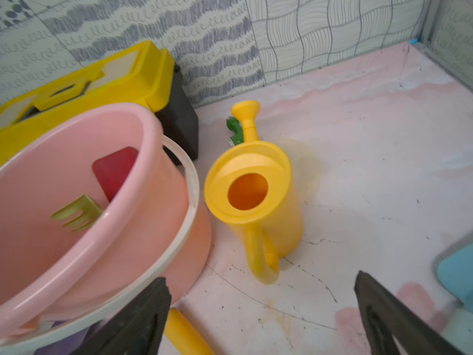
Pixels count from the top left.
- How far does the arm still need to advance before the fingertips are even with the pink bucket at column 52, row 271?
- 1.7 centimetres
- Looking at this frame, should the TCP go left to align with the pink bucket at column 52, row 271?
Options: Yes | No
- Yes
